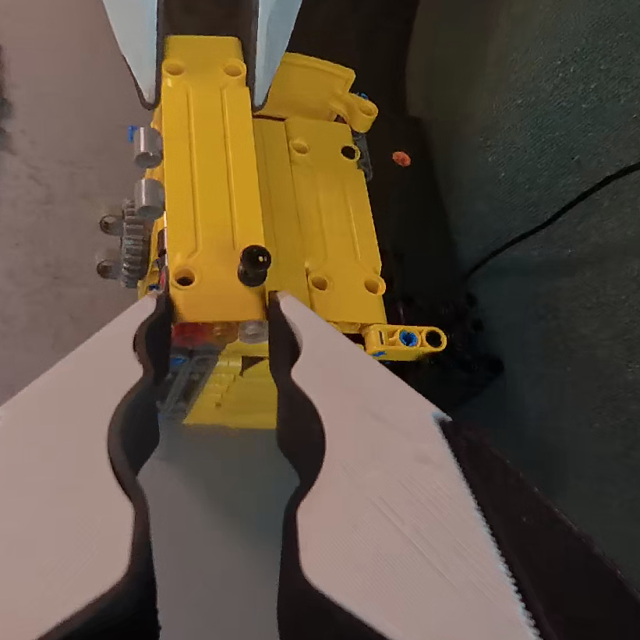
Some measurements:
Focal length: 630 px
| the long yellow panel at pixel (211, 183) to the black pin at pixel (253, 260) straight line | 27 millimeters |
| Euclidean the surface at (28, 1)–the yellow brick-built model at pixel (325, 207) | 210 millimeters |
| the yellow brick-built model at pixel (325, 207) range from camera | 189 millimeters |
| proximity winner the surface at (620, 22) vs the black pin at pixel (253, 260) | The black pin at pixel (253, 260) |
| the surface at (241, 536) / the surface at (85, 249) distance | 128 millimeters |
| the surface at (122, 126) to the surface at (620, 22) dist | 191 millimeters |
